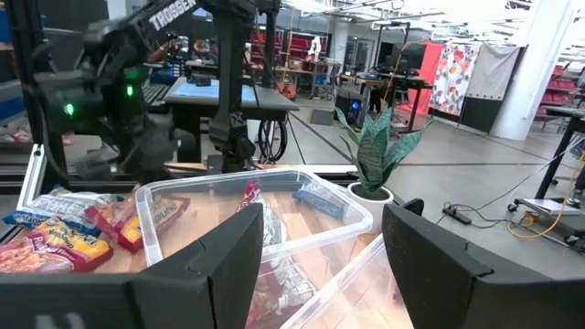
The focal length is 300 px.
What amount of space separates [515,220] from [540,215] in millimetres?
196

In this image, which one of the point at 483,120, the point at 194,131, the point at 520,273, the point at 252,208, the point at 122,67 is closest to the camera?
the point at 520,273

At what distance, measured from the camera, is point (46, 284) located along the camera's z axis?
35 mm

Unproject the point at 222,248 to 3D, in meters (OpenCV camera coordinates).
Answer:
(-0.018, 0.019, 0.070)

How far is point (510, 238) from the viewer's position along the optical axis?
2.446 meters

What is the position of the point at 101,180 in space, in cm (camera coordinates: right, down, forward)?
(-45.0, 3.2, 67.1)

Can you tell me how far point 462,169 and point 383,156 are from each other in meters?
3.930

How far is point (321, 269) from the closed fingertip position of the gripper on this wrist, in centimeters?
28.5

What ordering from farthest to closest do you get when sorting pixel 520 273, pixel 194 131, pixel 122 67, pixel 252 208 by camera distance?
pixel 194 131 > pixel 122 67 > pixel 252 208 > pixel 520 273

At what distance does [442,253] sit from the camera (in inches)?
2.70

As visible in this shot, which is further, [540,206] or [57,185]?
[540,206]

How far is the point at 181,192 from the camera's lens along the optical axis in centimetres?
42.5

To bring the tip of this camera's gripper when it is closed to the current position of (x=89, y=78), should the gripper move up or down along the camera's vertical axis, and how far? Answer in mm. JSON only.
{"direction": "up", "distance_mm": 140}

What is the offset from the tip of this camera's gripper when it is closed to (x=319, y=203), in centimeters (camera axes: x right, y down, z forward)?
(2.5, 4.0, 36.3)

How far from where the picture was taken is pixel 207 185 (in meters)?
0.439

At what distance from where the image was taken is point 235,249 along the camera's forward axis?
0.239 ft

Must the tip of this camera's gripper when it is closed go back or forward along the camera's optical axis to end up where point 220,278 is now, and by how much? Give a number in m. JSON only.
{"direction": "back", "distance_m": 0.046}

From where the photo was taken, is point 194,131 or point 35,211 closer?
point 35,211

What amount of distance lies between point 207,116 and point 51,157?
0.491m

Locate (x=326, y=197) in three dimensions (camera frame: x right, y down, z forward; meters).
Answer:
(0.045, 0.048, 0.453)

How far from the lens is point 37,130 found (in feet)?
1.886

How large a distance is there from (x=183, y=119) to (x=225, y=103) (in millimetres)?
454

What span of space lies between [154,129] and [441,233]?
49.4cm

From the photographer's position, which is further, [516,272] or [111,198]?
[111,198]

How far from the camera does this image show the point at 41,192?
0.591 meters

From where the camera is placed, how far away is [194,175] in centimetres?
76.4

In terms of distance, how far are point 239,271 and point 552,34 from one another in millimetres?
6783
